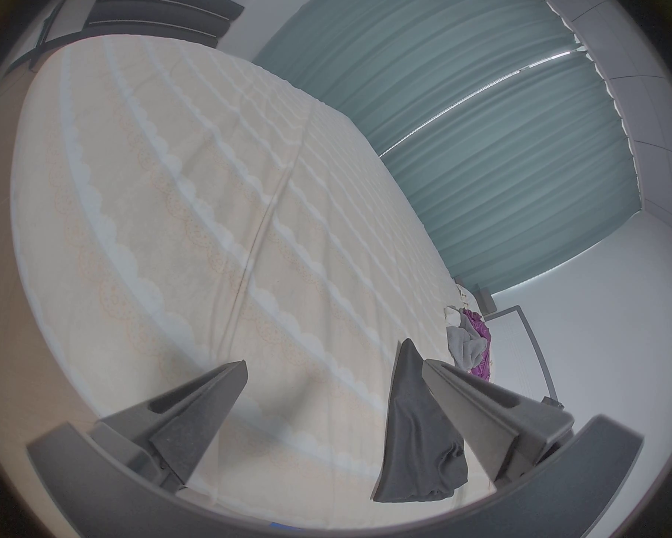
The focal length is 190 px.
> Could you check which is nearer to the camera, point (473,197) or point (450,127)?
Pretty sure it's point (450,127).
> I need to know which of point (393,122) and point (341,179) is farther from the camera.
The more distant is point (393,122).
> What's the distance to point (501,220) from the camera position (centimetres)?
Point (501,220) sits about 127.5 centimetres away.
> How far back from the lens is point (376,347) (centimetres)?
Maybe 24.6 centimetres.
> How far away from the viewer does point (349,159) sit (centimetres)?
Maybe 54.5 centimetres.
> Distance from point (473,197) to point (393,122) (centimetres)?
Straight line: 86.3 centimetres.
